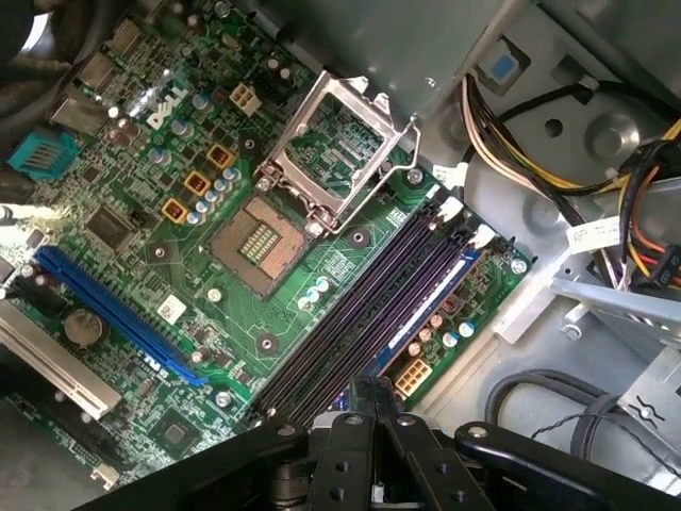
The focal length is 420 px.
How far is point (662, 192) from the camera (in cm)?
17.1
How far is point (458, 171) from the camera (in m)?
0.22
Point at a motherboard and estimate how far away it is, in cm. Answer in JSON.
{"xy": [199, 300], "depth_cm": 22.5}
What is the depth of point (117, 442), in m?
0.23
